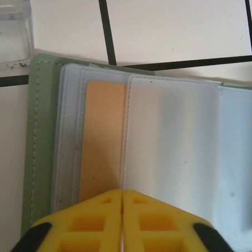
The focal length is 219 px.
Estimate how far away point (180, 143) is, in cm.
10.6
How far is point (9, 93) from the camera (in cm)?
8.8
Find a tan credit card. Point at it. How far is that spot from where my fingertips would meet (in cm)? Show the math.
Where the fingertips would meet: pixel (122, 200), depth ≈ 9.4 cm
Tan credit card: pixel (104, 141), depth ≈ 9.2 cm
Ahead = object depth − fingertip depth = 9.2 − 9.4 = -0.2 cm
Right of the fingertips ≈ -0.8 cm
Down from the fingertips ≈ -2.5 cm
Total distance = √(ahead² + right² + down²) = √((-0.2)² + (-0.8)² + (-2.5)²) = 2.6 cm
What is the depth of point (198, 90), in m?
0.111
